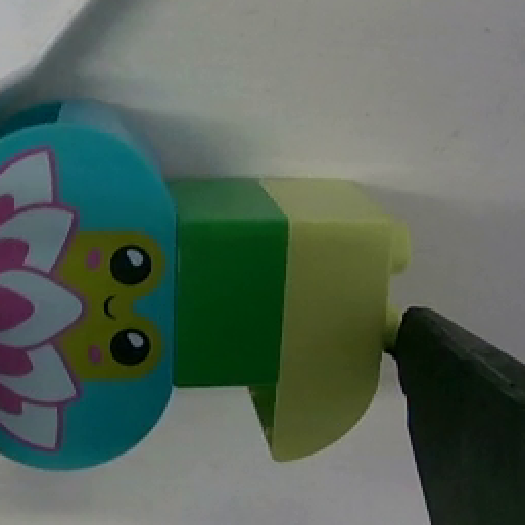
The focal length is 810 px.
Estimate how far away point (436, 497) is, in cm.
12.7
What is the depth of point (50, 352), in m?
0.14
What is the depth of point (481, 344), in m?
0.12
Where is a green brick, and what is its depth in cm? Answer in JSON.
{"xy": [229, 221], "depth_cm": 13.4}
